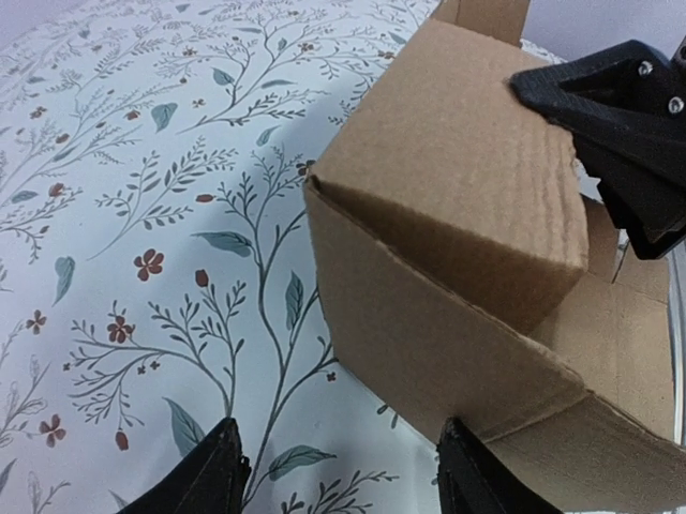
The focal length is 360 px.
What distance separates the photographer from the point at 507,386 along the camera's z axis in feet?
0.231

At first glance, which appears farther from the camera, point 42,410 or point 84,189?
point 84,189

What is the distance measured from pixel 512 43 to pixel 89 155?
0.939 ft

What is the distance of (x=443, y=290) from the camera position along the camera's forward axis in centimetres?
6.4

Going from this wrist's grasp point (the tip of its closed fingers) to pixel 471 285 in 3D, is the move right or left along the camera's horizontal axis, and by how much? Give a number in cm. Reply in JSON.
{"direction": "right", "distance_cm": 2.6}

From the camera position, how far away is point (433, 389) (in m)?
0.099

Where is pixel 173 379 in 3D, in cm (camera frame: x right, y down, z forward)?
(-7.0, 5.4, 13.7)

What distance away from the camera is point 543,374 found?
60 millimetres

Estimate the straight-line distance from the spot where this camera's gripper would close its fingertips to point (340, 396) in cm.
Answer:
5.3

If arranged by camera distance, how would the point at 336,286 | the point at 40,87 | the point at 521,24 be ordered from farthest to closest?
the point at 40,87, the point at 521,24, the point at 336,286

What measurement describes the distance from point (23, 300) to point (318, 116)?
217mm

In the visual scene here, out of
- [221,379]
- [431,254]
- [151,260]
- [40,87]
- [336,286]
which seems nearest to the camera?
[431,254]

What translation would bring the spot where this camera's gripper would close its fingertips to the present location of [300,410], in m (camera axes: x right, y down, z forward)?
(-0.016, 0.012, 0.046)

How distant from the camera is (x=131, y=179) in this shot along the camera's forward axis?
0.622ft

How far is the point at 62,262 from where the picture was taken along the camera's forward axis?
154 millimetres

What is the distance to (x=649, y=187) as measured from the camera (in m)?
0.092

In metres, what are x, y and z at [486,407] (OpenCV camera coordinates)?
(0.037, 0.040, 0.083)

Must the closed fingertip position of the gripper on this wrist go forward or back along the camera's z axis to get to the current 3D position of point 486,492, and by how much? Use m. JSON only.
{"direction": "back", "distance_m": 0.033}

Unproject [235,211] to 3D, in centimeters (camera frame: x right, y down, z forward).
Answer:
(-5.5, -2.1, 18.7)

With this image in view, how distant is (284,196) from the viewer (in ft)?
0.647

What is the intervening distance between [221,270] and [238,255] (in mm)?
12

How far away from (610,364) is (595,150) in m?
0.141

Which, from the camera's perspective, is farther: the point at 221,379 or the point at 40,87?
the point at 40,87

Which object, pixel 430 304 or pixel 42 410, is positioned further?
pixel 42 410

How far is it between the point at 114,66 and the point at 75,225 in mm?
182

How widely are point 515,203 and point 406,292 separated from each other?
29 millimetres

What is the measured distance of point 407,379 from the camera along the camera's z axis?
10.8 centimetres
